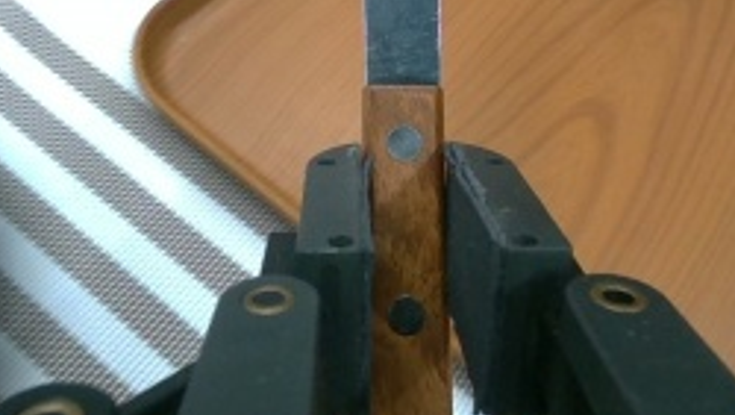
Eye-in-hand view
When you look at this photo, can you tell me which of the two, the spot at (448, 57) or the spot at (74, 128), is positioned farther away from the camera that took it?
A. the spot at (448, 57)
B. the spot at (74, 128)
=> A.
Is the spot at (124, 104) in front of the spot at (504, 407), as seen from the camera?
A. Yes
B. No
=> B.
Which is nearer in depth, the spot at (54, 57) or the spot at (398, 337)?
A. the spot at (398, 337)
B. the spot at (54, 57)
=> A.
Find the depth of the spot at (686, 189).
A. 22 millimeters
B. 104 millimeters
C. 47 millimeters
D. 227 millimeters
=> D.
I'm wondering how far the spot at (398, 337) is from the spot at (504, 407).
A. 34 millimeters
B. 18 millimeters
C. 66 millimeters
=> B.
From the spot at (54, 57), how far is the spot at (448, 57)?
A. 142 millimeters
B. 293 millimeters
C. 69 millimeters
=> A.
